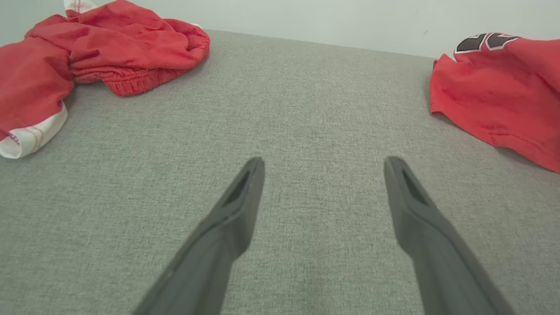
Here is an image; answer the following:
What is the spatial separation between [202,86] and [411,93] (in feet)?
0.745

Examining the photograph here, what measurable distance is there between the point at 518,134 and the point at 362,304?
0.220 meters

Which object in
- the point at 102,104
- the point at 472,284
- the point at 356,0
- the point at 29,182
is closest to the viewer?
the point at 472,284

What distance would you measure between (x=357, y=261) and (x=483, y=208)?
11.5 centimetres

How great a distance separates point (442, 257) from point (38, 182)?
0.249 meters

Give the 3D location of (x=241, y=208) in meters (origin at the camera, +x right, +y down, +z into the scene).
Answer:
(-0.010, 0.015, 0.085)

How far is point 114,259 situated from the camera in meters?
0.178

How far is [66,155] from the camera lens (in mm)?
231

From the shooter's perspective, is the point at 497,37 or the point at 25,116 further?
the point at 497,37

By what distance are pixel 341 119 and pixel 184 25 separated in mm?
222

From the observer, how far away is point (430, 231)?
0.071 m

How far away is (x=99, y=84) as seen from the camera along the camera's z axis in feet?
0.984

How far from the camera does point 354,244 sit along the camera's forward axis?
0.611 feet

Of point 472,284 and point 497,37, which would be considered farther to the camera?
point 497,37

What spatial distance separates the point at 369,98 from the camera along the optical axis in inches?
11.96

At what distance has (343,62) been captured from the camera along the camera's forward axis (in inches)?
15.17

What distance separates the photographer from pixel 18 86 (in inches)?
9.40

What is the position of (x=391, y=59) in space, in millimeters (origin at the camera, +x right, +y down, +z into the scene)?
(165, -146, 415)

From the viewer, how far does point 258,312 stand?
160 mm

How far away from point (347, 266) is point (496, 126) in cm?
21.1

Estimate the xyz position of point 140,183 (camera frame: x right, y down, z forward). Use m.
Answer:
(-0.094, 0.018, 0.214)

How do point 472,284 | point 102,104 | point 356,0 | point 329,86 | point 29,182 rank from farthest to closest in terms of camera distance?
point 356,0 → point 329,86 → point 102,104 → point 29,182 → point 472,284

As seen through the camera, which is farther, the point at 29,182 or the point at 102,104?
the point at 102,104
